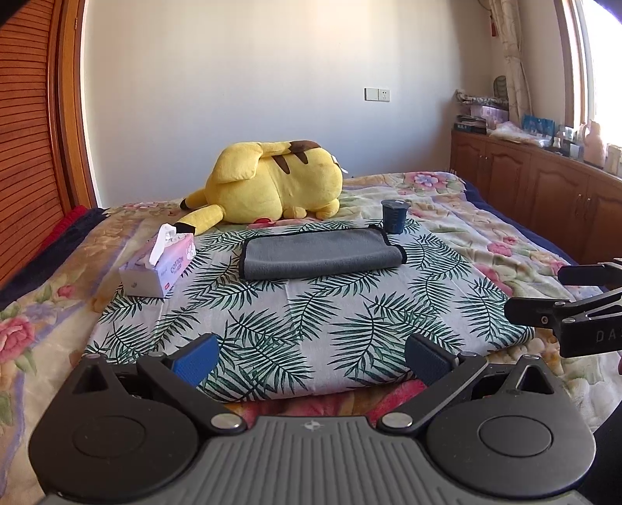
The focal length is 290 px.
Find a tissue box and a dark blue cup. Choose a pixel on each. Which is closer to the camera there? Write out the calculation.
Tissue box: pixel (159, 264), depth ≈ 41.5 cm
Dark blue cup: pixel (395, 216), depth ≈ 61.3 cm
Comparison: 41.5 < 61.3
Answer: tissue box
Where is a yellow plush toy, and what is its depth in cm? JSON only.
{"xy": [271, 184], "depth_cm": 73.2}
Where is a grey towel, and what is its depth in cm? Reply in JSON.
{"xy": [320, 253], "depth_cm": 52.8}
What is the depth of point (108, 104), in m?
1.24
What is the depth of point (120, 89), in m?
1.22
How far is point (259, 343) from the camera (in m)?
0.34
